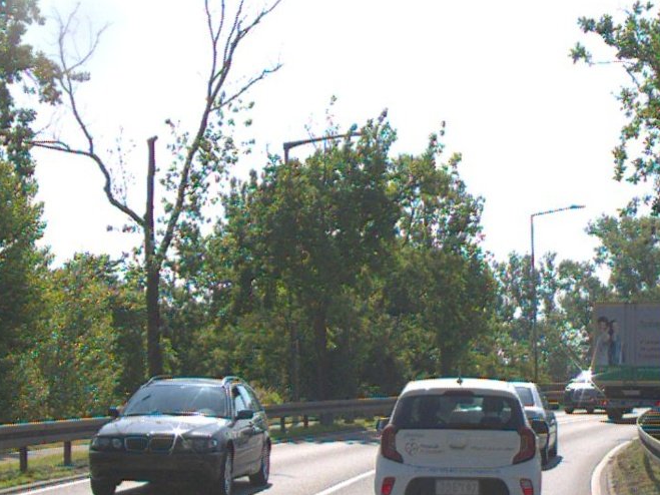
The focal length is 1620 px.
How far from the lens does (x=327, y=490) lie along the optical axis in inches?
835

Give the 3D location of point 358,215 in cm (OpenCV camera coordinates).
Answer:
(78, -81, 4447)

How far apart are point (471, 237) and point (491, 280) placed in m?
2.31

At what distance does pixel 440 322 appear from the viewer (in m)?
60.9

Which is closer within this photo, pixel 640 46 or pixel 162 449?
pixel 640 46

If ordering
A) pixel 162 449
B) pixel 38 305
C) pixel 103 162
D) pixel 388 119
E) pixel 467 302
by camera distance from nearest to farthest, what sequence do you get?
pixel 162 449
pixel 103 162
pixel 38 305
pixel 388 119
pixel 467 302

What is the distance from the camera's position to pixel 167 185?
32.5m

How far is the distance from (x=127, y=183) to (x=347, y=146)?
11.8 meters

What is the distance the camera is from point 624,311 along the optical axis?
51932 mm

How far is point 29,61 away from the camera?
2275cm

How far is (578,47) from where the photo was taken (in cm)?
1865

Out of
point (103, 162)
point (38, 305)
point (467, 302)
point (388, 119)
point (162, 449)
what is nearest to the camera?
point (162, 449)

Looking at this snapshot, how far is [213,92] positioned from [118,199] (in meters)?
2.96

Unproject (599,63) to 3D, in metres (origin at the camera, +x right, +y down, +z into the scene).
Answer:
(3.10, -2.01, 18.73)

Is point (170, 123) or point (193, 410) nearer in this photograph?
point (193, 410)

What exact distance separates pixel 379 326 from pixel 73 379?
20.6 m

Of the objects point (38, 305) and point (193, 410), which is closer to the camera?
point (193, 410)

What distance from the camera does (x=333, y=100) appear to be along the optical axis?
4589 cm

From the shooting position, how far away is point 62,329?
4130 centimetres

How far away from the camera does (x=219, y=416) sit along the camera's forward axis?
20609 millimetres

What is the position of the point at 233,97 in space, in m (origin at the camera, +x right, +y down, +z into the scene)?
(-1.95, -2.89, 33.25)

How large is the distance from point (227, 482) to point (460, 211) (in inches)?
1898

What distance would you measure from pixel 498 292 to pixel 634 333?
15184mm
